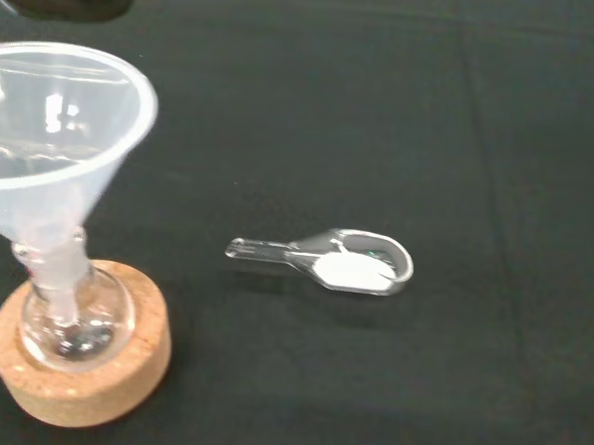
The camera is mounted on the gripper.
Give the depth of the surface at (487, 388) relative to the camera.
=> 317 mm
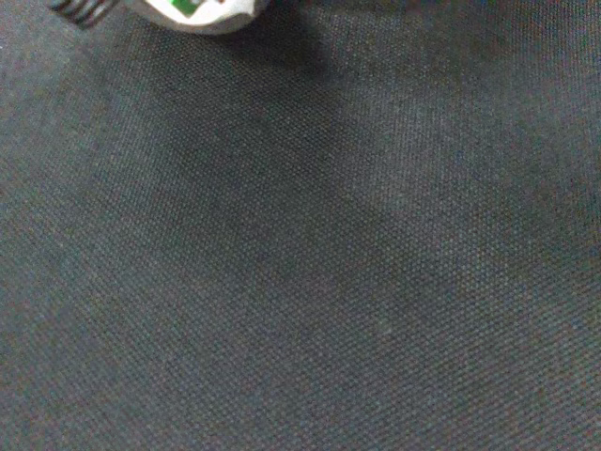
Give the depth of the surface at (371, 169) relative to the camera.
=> 102 mm
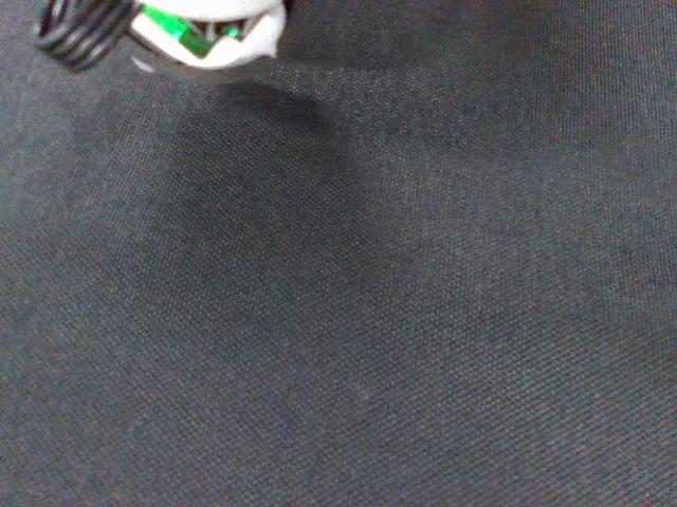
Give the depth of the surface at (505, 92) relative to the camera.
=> 130 mm
